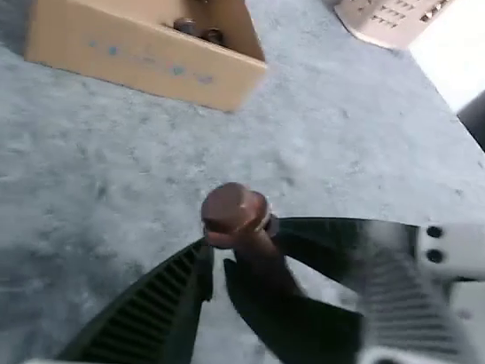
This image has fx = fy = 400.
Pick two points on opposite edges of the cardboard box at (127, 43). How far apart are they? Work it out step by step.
Actual size ≈ 15.9 cm
Endpoints: (27, 43), (259, 43)
Apparent size = 259 - 27 = 232 px
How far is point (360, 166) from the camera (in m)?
0.380
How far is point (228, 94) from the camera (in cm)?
30.1
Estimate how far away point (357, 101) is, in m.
0.459
